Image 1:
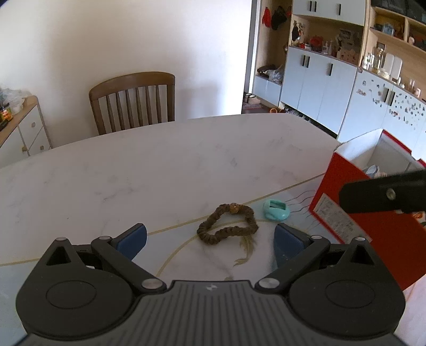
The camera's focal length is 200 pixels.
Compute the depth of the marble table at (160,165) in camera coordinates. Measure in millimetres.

Approximately 341mm

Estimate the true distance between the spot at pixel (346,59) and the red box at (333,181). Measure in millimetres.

Approximately 2202mm

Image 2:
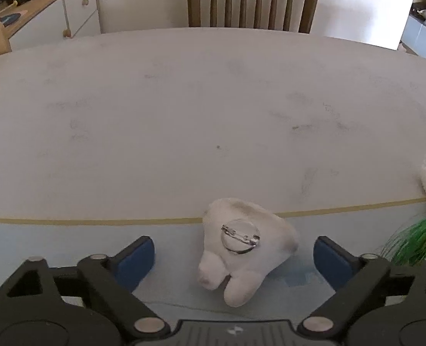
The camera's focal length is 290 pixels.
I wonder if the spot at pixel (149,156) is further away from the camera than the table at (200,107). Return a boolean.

False

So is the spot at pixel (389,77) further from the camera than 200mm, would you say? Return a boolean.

True

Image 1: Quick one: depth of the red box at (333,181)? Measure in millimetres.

Approximately 228mm

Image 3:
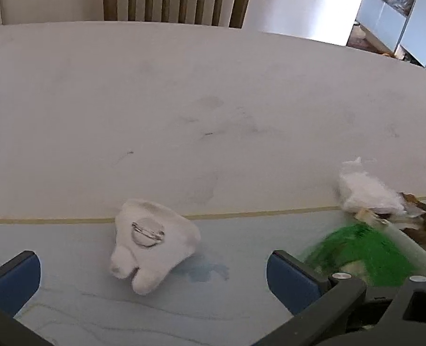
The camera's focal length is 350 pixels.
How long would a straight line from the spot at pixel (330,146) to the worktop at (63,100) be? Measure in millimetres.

Approximately 255mm

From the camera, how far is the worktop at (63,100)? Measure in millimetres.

Approximately 299mm

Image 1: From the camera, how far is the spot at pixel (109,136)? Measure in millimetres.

Approximately 411mm

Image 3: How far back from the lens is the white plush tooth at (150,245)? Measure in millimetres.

Approximately 196mm

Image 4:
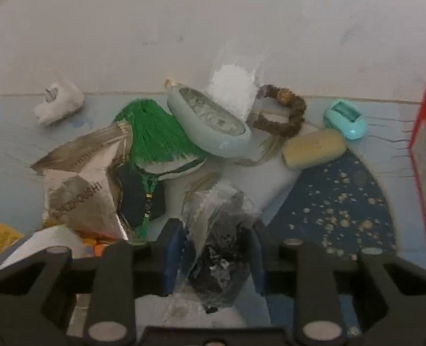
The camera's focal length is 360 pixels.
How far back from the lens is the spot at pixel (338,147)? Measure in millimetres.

Approximately 273mm

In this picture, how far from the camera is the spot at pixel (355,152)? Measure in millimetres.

Approximately 281mm

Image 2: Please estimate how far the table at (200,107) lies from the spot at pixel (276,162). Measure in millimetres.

Approximately 87mm

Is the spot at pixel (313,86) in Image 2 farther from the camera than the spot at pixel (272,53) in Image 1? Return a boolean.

False

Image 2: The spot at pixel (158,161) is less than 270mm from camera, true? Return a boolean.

True

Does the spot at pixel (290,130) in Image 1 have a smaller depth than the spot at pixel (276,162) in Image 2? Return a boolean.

False

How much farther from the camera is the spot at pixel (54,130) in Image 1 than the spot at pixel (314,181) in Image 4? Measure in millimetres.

564mm

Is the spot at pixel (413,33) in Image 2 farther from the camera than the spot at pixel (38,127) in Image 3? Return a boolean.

True

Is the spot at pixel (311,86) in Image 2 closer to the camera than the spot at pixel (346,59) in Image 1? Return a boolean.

True

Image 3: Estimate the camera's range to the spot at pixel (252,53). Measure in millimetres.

Approximately 422mm

